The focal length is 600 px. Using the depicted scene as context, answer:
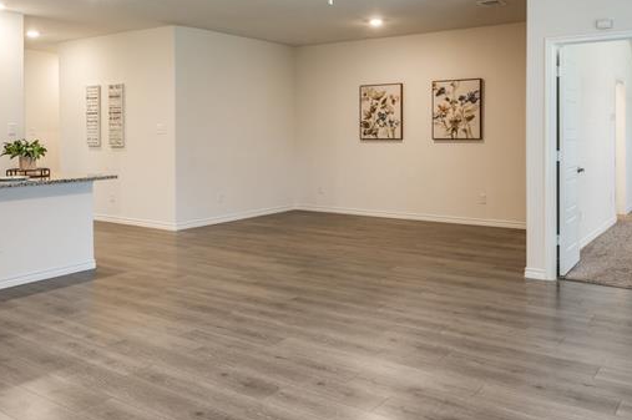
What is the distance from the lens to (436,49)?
28.2 ft

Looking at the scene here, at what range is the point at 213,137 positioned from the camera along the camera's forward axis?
8.43 meters

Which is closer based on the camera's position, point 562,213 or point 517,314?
point 517,314

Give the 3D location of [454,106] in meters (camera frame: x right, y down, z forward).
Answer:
(1.96, -1.49, 8.51)

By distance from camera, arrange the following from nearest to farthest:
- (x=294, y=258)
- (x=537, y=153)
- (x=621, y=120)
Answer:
1. (x=537, y=153)
2. (x=294, y=258)
3. (x=621, y=120)

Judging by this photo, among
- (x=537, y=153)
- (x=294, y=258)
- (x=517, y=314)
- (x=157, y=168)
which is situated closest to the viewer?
(x=517, y=314)

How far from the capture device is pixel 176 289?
199 inches

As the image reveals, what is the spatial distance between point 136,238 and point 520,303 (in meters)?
4.66

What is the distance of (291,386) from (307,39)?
687 centimetres

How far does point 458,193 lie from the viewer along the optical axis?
8.63 metres

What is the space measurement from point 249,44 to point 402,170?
2988 mm

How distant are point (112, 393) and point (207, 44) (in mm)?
6068

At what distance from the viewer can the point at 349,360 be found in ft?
11.6

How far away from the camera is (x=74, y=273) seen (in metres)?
5.63

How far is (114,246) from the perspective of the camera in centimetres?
696

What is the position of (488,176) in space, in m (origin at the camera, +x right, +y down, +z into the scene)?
(2.37, -0.49, 8.36)

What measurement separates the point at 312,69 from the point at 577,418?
7.76 m

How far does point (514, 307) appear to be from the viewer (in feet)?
14.9

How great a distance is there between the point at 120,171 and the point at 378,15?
13.7 feet

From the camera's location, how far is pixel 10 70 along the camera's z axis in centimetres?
690

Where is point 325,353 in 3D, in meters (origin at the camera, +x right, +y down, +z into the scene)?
(0.06, 0.83, 3.64)

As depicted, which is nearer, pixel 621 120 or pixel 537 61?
pixel 537 61

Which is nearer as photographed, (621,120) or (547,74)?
(547,74)
